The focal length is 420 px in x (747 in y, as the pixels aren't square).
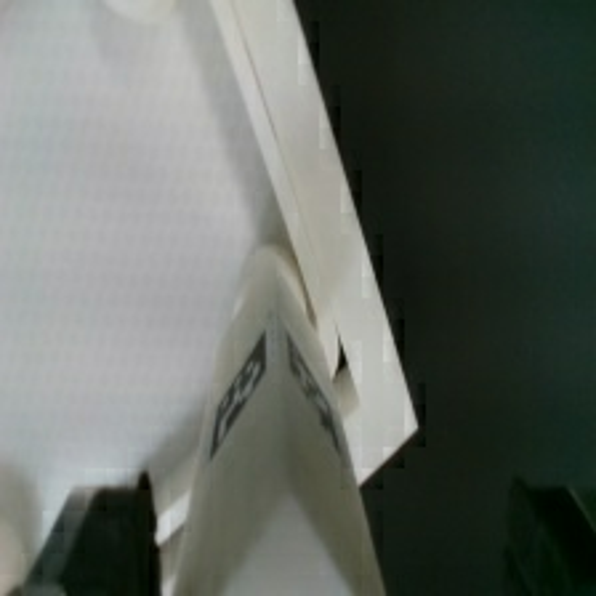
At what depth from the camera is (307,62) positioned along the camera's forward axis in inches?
6.48

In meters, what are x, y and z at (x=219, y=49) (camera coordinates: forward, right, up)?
(0.185, -0.036, 0.060)

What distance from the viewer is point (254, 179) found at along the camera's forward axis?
0.19 meters

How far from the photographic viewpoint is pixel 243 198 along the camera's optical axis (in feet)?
0.64

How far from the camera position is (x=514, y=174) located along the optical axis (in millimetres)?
204

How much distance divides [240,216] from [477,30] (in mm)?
119

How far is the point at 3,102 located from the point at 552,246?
259mm

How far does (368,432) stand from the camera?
18.9cm

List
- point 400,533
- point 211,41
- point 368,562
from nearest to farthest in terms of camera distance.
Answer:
point 368,562 < point 211,41 < point 400,533

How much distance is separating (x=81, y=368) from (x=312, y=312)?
11.4 cm

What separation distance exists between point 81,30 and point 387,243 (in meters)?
0.15

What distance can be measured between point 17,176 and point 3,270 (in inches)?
1.03

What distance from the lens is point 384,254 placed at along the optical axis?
206 millimetres

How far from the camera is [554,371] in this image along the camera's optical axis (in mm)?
221

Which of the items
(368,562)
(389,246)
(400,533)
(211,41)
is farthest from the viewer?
(400,533)

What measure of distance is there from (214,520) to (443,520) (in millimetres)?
176

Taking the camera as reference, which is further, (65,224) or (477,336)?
(477,336)

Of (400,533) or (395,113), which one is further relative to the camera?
(400,533)

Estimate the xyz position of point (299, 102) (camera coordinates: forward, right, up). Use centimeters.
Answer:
(16.7, -0.1, 4.3)

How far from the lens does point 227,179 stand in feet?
0.64

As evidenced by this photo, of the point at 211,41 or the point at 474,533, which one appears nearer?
the point at 211,41

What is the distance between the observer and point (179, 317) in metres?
0.20

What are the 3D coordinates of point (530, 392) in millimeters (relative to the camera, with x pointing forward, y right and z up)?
(222, 120, -29)
